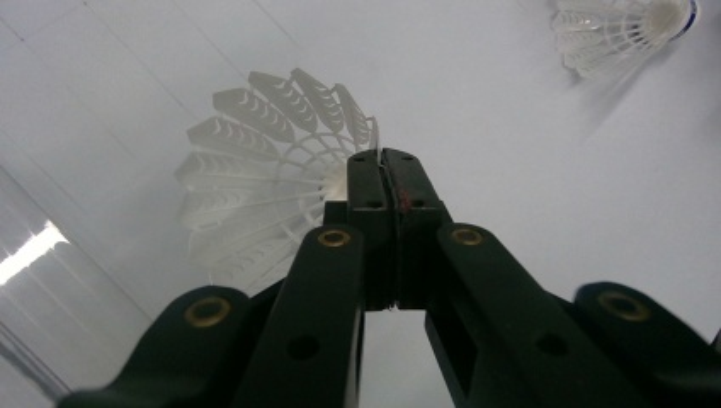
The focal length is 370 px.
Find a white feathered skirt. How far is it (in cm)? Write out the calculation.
Pixel: (264, 170)
Opposite edges: (193, 256), (325, 85)
Apparent span = √((325 - 193)² + (256 - 85)²) = 216 px
True span ≈ 9.9 cm
Distance from the camera = focal length × true span / apparent span = 370 × 9.9 / 216 = 17.0 cm
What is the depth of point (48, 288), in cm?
14.4
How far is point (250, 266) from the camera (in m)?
0.163
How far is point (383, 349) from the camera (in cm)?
16.9
